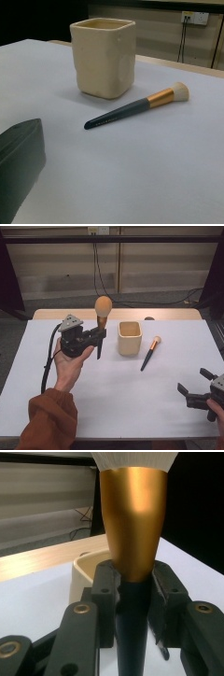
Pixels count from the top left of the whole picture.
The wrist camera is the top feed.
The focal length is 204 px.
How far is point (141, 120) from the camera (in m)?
0.279
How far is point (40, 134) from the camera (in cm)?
8.7
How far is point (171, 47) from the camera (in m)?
1.518
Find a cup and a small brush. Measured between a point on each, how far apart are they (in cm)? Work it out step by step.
Cup: pixel (105, 58), depth ≈ 28.3 cm
Small brush: pixel (137, 108), depth ≈ 28.9 cm
Offset across the image ≈ 8.4 cm
Depth offset = 28.9 - 28.3 = 0.6 cm
Straight-line distance = √(offset across the image² + depth offset²) = √(8.4² + 0.6²) = 8.4 cm
